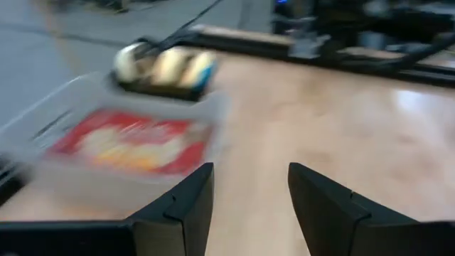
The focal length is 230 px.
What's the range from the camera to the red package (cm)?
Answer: 26.1 cm
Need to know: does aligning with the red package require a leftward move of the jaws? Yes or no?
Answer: yes
